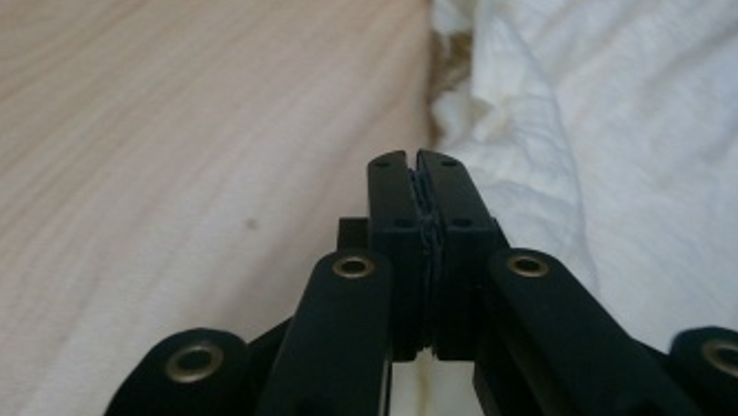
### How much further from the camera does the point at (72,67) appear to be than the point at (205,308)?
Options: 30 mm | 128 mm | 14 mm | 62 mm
30 mm

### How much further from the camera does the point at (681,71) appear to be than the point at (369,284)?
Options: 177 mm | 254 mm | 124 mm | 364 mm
124 mm

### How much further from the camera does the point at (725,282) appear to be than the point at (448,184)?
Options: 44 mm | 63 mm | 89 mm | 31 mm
63 mm

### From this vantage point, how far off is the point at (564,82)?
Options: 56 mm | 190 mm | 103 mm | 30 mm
190 mm

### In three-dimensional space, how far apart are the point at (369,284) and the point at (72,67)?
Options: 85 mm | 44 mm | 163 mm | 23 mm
163 mm

